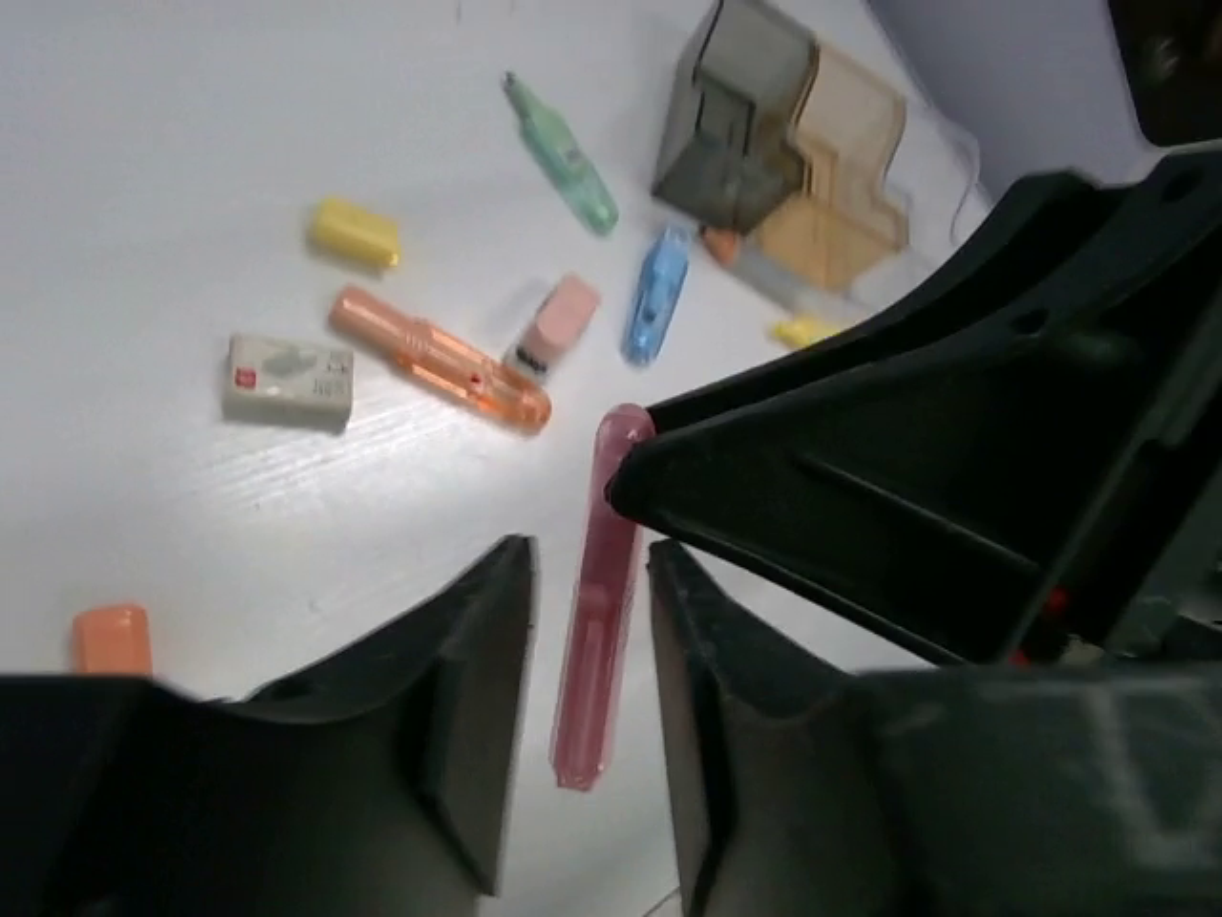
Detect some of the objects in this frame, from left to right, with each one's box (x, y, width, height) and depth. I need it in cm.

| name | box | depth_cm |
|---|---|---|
| orange block | [73, 604, 80, 70] | 26.6 |
| white rectangular block | [223, 334, 130, 96] | 32.2 |
| yellow block | [309, 197, 92, 72] | 36.0 |
| orange plastic tube | [330, 287, 222, 147] | 37.0 |
| green plastic bottle | [504, 73, 115, 162] | 45.1 |
| pink block | [508, 275, 92, 103] | 38.4 |

